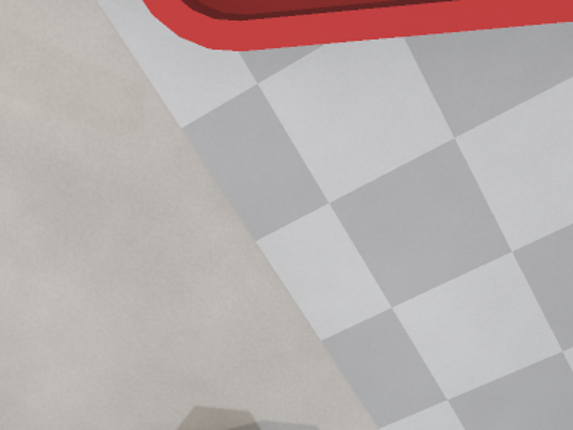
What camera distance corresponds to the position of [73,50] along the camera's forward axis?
150 mm

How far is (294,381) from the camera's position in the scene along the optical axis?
179mm

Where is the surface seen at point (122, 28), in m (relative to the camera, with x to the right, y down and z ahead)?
(-0.035, -0.040, 0.147)

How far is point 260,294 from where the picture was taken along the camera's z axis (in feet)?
0.558

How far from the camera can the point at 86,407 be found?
18.7cm

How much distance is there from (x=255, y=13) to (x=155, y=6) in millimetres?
21

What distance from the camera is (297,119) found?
15.1 cm

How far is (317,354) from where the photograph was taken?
0.576 ft

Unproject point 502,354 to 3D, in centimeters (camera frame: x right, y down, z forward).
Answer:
(5.5, 3.6, 17.1)

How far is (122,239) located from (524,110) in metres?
0.098

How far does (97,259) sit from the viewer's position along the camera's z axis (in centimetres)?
16.9

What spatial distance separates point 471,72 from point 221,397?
0.105 metres

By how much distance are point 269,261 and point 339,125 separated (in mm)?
38

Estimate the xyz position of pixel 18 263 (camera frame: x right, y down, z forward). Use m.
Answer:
(-0.067, 0.012, 0.171)

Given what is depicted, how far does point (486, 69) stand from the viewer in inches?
5.68

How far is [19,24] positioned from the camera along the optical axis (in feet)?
0.488
